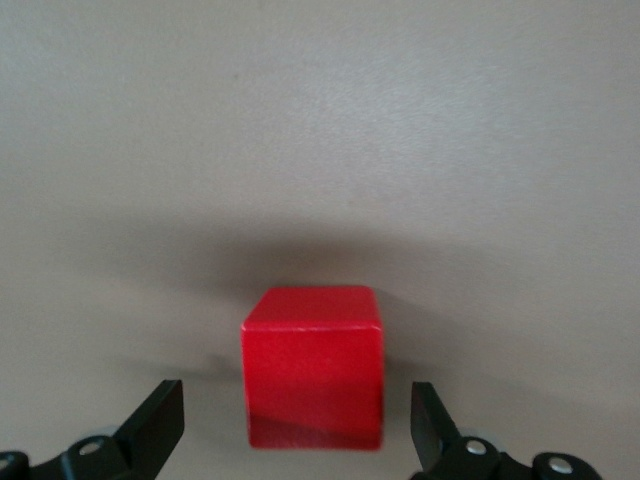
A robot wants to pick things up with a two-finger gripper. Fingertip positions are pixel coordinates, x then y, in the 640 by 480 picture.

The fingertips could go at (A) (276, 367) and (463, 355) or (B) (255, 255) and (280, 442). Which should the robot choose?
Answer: B

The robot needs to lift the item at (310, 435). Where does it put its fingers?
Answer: [[235, 351], [404, 352]]

